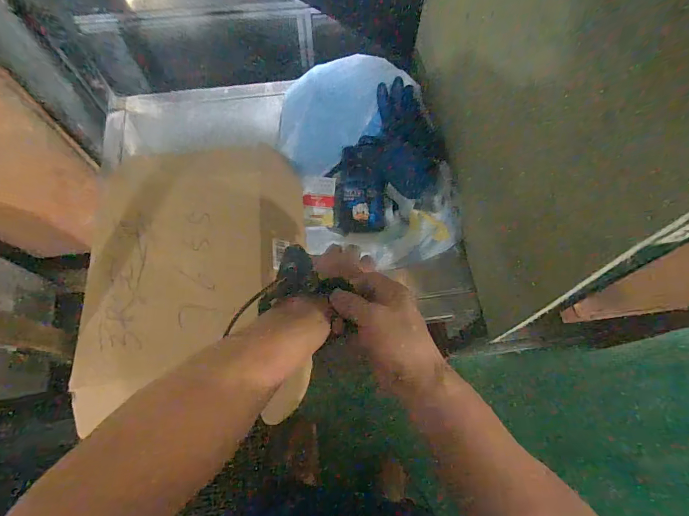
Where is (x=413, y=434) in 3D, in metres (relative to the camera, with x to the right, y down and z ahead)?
(0.064, 0.166, 0.366)

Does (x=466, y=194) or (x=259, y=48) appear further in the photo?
(x=259, y=48)

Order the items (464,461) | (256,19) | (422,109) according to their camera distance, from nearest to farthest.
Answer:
(464,461) → (422,109) → (256,19)

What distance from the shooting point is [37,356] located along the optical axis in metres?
1.17

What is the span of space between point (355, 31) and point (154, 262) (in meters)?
0.61

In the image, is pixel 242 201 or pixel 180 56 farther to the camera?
pixel 180 56

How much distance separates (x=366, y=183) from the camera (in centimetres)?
70.2

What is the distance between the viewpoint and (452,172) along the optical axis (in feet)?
2.27

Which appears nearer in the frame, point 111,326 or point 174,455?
point 174,455

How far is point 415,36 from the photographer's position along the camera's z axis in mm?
786

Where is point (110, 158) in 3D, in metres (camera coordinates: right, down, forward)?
(-0.481, -0.206, 0.799)

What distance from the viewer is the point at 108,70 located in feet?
2.61

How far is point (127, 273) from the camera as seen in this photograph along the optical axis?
1.895 ft

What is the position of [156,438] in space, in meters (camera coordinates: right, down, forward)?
(-0.142, 0.136, 0.294)

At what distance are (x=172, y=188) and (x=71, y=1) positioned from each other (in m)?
0.40

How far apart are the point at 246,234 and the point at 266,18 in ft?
1.66

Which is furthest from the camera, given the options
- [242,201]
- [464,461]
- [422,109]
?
[422,109]

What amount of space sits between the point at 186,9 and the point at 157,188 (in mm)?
403

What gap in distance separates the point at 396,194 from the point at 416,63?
31.5 cm

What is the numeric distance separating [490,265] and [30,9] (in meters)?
0.91

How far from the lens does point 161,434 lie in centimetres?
29.7

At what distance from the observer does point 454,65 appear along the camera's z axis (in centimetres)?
69.0

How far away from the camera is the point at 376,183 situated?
2.305ft
